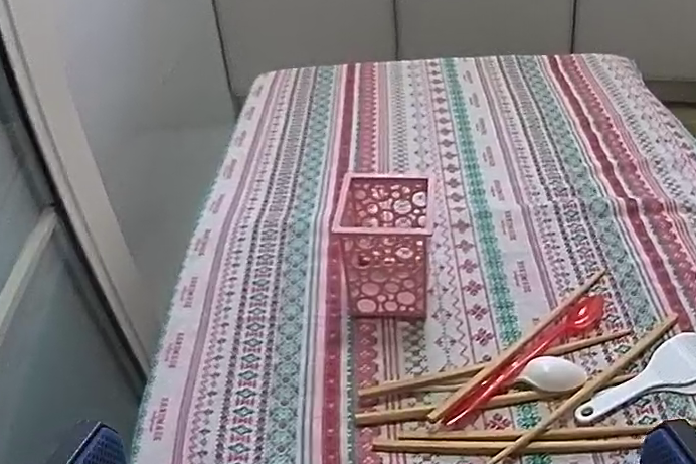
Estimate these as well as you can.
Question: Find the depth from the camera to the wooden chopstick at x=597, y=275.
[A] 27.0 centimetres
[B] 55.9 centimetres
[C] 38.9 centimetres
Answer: B

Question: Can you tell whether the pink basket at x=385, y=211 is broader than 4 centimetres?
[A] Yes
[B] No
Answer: A

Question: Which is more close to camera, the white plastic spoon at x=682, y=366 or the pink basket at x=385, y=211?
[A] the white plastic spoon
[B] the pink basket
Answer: A

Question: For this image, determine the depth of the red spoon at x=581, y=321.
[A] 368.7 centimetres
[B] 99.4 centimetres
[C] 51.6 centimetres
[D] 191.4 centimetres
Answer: C

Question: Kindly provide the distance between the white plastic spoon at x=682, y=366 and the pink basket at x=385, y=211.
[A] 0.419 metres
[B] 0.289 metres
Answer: B

